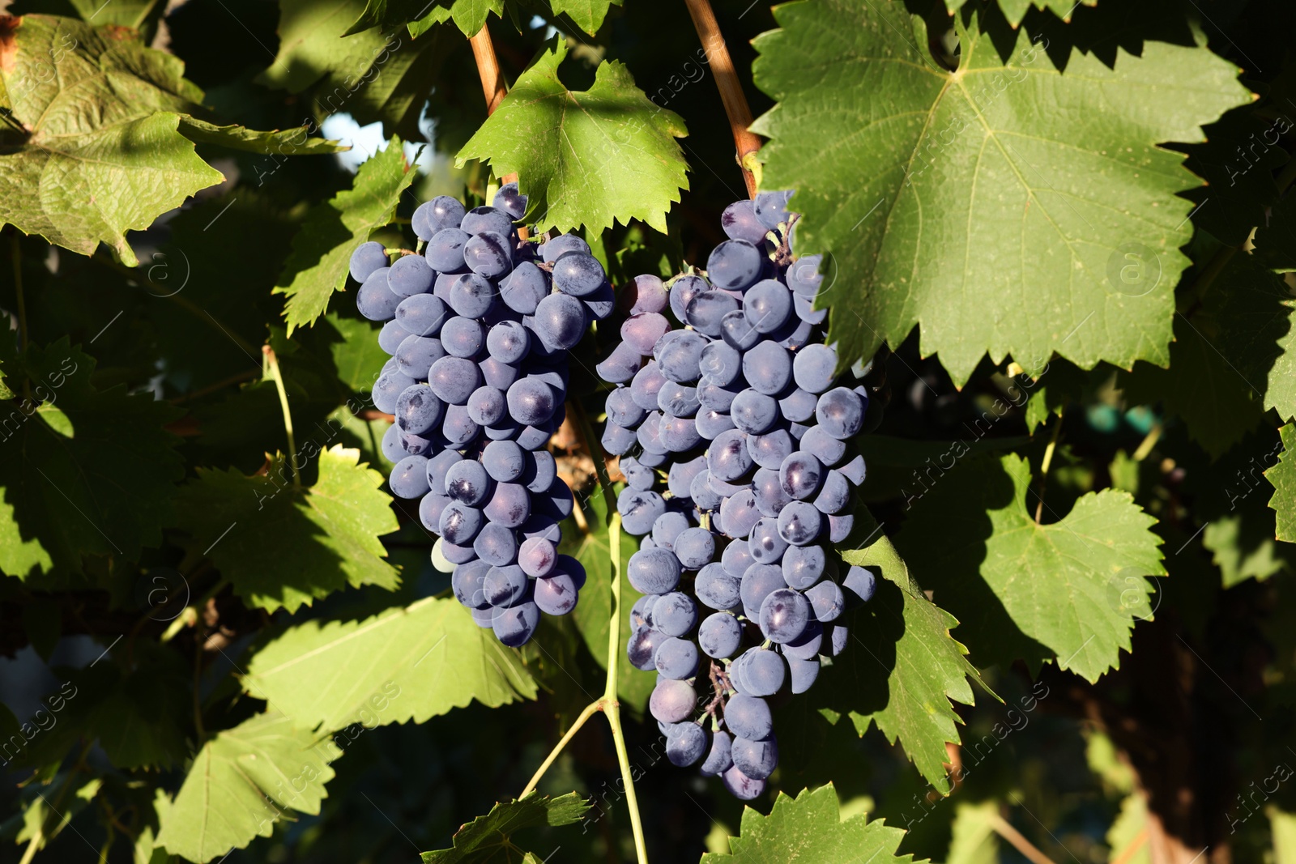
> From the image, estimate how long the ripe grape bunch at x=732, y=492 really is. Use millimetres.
Around 198 mm, longest side.
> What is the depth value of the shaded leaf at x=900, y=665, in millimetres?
It's 406 mm away.
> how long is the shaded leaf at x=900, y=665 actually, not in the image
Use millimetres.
Approximately 98 mm.
